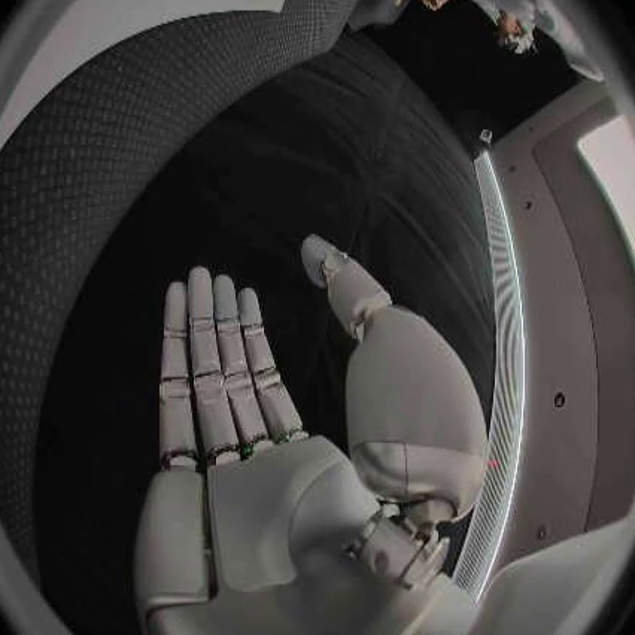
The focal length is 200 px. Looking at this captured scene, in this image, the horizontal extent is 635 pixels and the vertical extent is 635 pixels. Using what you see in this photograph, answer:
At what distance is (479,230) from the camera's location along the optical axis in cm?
125.4

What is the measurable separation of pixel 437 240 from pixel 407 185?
282mm

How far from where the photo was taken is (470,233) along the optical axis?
1162 millimetres

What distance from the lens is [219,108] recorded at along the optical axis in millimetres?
209

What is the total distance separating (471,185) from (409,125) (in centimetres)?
82.7

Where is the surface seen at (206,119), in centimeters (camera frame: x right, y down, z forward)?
(-14.8, -21.7, 19.8)

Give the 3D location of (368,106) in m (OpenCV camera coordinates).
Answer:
(0.313, -0.997, 0.927)

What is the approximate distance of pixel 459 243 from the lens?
105.9 cm

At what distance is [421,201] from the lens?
3.096 feet

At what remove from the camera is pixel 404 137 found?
3.322 feet

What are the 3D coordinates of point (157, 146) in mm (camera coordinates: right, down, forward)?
(-172, -151, 146)

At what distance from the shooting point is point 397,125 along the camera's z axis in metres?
1.01

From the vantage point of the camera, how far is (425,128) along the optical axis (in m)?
1.19

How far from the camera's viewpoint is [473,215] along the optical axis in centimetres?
125.4
